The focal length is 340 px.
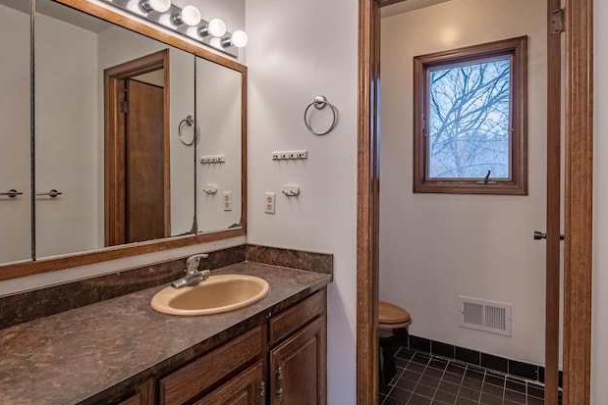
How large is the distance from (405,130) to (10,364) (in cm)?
249

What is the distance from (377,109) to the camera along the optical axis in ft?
5.12

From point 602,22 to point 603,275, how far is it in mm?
859

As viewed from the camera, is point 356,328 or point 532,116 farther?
point 532,116

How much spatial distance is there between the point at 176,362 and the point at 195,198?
953 millimetres

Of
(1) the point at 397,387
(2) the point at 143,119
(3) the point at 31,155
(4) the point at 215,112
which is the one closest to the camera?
(3) the point at 31,155

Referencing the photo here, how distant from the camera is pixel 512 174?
220 cm

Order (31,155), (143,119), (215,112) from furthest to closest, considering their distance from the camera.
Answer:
(215,112) → (143,119) → (31,155)

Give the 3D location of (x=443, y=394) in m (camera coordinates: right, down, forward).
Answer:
(0.84, 1.16, 2.03)

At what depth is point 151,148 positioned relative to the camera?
1511mm

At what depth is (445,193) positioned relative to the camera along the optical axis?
7.96 feet

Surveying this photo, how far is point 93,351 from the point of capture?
2.88ft

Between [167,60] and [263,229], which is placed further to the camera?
[263,229]

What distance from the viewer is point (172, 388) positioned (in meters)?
0.89

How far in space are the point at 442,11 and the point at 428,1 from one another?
12cm

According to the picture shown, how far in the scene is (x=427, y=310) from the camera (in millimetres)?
2513

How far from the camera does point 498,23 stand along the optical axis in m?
2.21

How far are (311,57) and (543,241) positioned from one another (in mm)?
1799

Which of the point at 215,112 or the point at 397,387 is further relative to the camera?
the point at 397,387

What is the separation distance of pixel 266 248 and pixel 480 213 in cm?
149

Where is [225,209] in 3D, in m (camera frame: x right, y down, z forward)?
(-0.43, 0.04, 1.82)

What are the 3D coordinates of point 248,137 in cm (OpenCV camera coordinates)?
(-31, -37, 191)

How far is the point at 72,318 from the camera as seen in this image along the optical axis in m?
1.10
